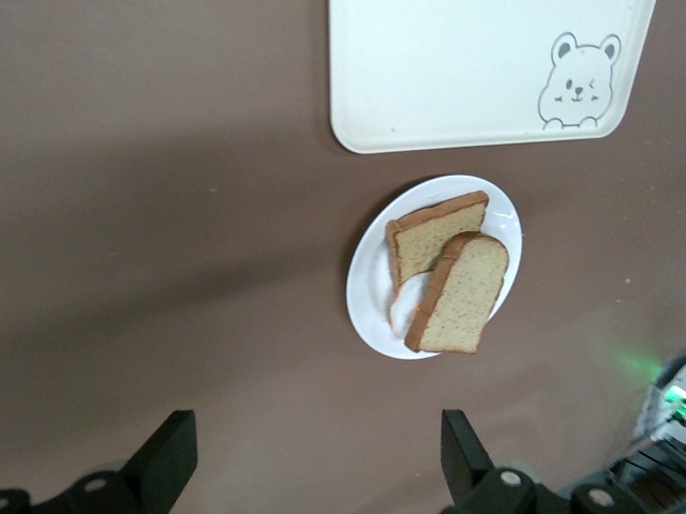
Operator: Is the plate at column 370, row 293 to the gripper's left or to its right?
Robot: Right
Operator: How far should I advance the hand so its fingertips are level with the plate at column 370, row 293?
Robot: 292 millimetres
